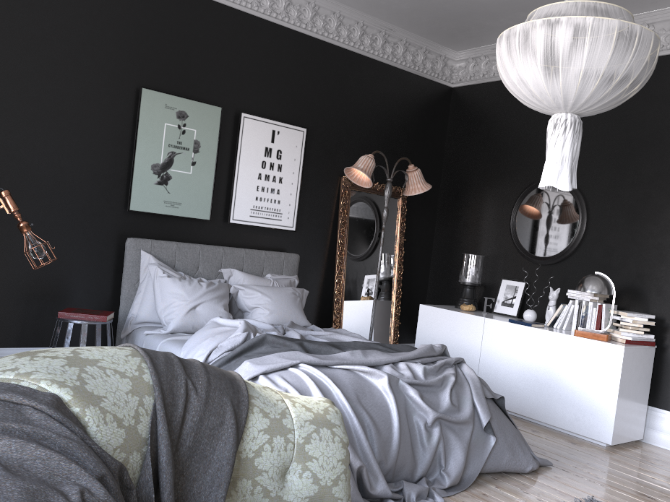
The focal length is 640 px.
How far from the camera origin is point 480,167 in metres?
7.47

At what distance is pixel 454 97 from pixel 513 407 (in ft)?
12.6

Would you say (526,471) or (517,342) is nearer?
(526,471)

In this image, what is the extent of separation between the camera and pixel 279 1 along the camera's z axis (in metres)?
6.31

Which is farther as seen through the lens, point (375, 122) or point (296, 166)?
point (375, 122)

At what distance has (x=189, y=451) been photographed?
1576 millimetres

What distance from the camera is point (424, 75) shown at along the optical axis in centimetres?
760

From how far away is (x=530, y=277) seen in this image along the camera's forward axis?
680cm

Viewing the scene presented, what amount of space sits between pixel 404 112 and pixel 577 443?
4071mm

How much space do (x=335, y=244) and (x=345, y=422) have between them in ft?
11.7

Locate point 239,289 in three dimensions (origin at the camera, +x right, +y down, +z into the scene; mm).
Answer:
(-858, 345, 5774)

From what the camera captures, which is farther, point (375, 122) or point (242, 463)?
point (375, 122)

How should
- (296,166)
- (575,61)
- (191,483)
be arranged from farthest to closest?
(296,166), (575,61), (191,483)

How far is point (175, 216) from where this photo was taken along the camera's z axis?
5821 mm

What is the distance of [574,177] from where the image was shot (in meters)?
3.21

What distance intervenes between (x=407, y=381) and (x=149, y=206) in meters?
2.90

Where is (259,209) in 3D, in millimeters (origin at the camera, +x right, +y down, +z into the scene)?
(-747, -412, 6349)

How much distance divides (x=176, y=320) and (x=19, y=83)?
2184 mm

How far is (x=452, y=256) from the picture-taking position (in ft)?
25.3

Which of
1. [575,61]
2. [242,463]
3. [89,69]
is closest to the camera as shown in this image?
[242,463]

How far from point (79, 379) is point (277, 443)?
0.64 metres

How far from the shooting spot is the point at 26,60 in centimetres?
504

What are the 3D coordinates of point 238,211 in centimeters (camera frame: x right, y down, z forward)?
(-93, -38, 621)
